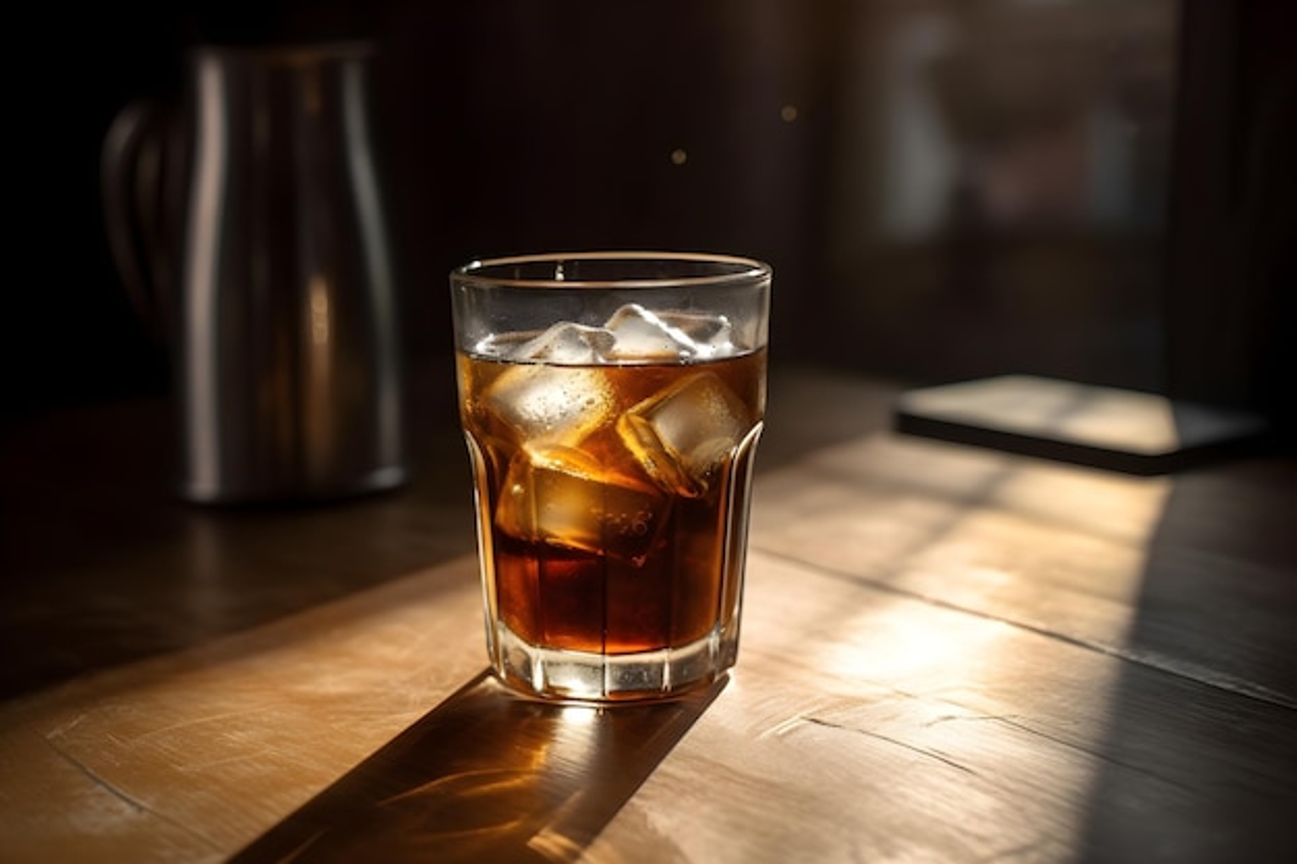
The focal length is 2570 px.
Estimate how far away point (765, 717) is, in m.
0.679
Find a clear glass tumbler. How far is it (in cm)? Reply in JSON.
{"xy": [612, 461], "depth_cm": 68.1}
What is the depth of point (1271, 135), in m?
1.030
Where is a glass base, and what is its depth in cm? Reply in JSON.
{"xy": [610, 670], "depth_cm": 68.8}
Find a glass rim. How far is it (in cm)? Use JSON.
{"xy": [504, 280], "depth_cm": 69.7}
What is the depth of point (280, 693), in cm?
70.7
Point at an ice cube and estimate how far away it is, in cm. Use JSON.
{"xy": [581, 504], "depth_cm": 68.6}
